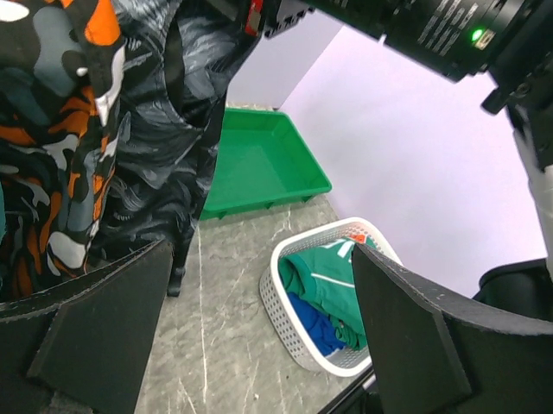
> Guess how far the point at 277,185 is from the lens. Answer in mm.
About 796 mm.
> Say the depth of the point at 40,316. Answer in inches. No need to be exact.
Roughly 3 in.
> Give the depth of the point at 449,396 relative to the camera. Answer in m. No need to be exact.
Its depth is about 0.07 m.
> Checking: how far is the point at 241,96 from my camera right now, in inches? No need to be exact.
I'd say 35 in.
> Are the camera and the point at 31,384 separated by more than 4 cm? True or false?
true
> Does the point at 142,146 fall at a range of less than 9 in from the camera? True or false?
false
